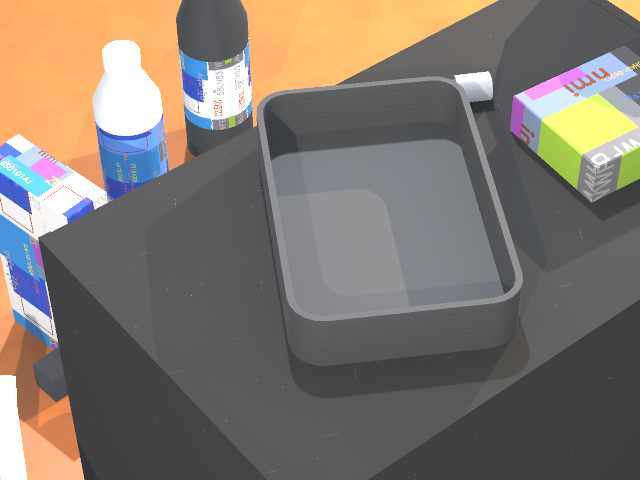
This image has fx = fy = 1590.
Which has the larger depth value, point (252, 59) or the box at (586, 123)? Point (252, 59).
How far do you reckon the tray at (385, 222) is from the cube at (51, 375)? 0.371 meters.
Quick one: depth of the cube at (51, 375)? 1.205 meters.
